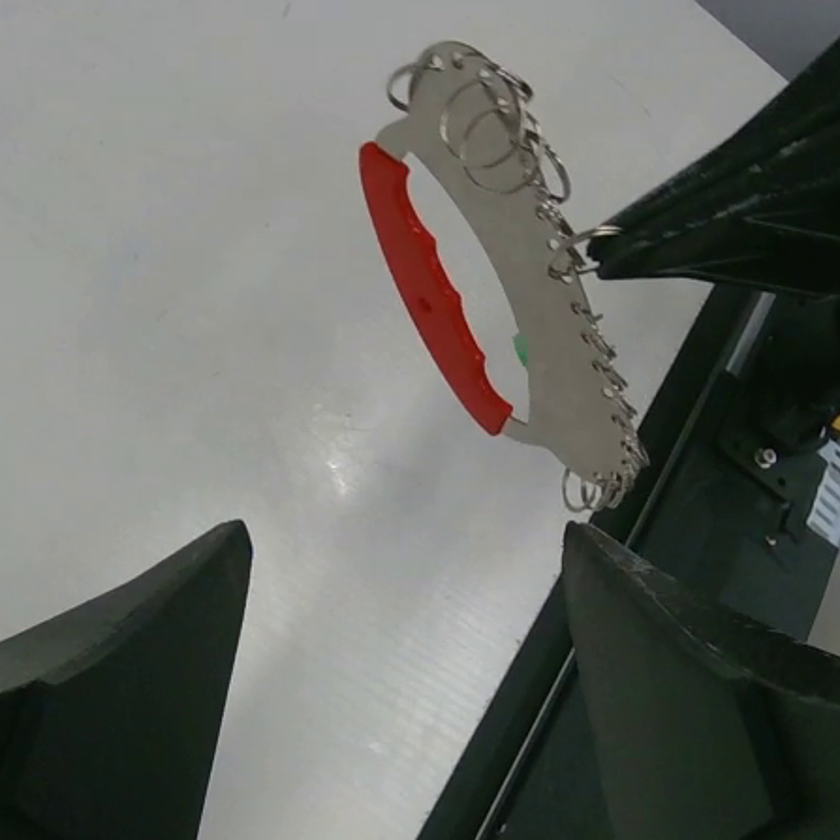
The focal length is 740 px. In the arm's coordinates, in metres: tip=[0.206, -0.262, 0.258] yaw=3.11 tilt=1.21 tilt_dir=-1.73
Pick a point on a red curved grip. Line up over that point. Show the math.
Red curved grip: at (410, 248)
Spot straight below the gripper: (257, 624)
Gap right in the image ~ 0.023 m
Gap up in the image ~ 0.111 m
Image right, in the arm's axes = (cos(yaw), sin(yaw)) = (cos(3.11), sin(3.11)) = (-1.000, 0.032)
Image up, in the arm's axes = (-sin(yaw), cos(yaw)) = (-0.032, -1.000)
Move = gap right * image right + gap up * image up = 0.023 * (-1.000, 0.032) + 0.111 * (-0.032, -1.000) = (-0.027, -0.110) m
New position = tip + move = (0.206, -0.262) + (-0.027, -0.110) = (0.179, -0.372) m
Distance to move = sqrt((-0.027)**2 + (-0.110)**2) = 0.113 m
Lined up already (within 0.02 m)? 0.113 >= 0.02, so no
